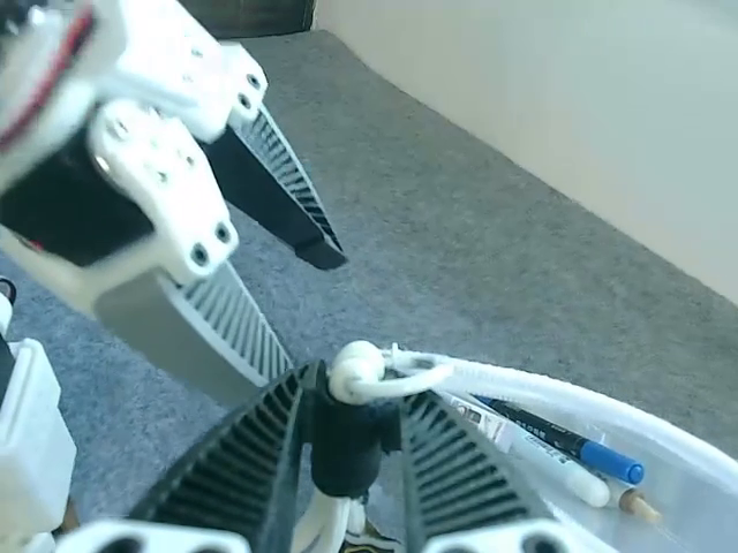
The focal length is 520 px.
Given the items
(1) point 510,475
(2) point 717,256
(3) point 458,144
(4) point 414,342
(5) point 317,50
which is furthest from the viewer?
(5) point 317,50

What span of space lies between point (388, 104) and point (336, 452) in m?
0.581

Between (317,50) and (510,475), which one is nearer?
(510,475)

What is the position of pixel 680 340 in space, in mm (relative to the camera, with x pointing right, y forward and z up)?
(239, 416, -51)

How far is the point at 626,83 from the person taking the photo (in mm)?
472

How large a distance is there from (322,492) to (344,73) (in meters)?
0.647

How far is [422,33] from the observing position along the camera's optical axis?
2.049ft

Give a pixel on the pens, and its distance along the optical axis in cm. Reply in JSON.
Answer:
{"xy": [554, 442], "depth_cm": 31.3}

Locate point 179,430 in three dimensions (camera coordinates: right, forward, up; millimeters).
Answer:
(-114, 294, -87)

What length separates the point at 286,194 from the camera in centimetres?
16.0

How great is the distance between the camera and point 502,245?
0.464 metres

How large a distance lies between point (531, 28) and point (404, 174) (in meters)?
0.193

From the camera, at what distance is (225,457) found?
0.090 m

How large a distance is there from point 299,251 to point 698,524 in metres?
0.290

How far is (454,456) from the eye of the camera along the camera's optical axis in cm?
9.2

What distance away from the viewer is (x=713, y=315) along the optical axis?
446mm

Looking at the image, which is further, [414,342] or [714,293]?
[714,293]

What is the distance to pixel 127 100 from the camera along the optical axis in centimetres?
10.4
